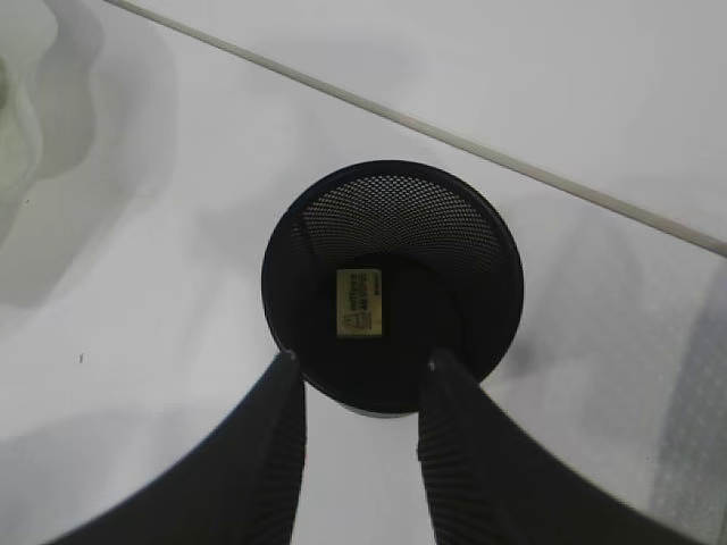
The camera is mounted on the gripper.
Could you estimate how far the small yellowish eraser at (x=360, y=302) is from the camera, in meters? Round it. 0.26 meters
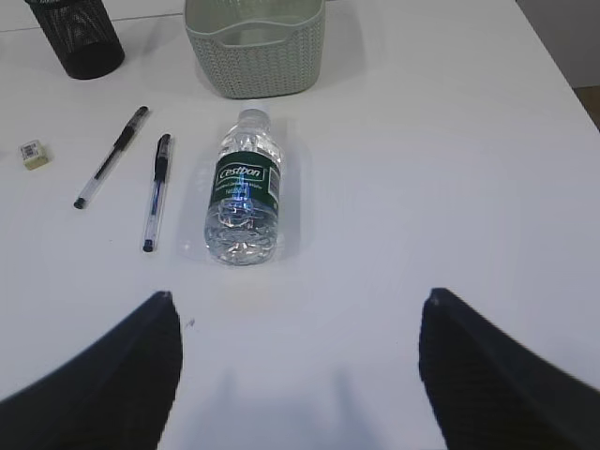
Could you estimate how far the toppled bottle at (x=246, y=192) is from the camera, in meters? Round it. 0.37 meters
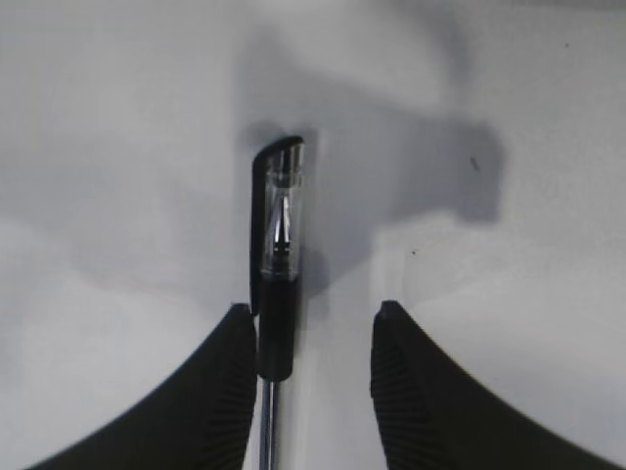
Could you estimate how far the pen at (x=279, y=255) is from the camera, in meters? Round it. 0.13 meters
